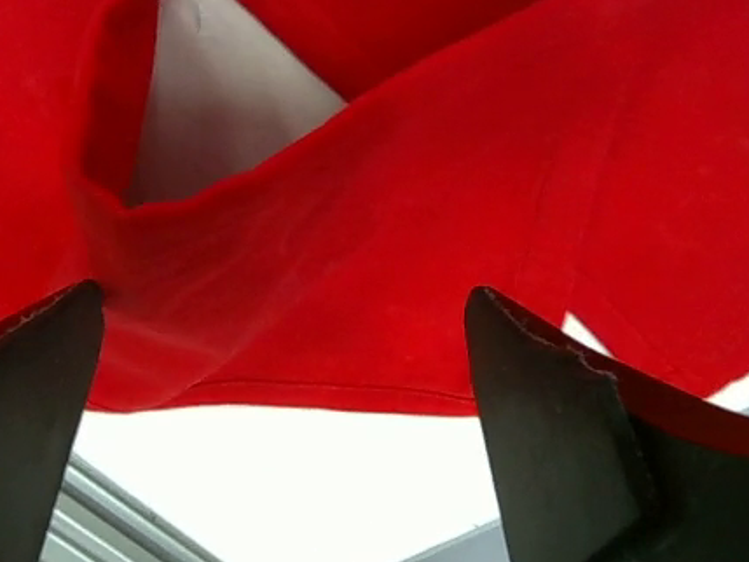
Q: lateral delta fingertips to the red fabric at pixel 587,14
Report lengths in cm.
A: right by 8.2 centimetres
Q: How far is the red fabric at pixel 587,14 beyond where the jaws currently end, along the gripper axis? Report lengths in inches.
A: roughly 3.3 inches
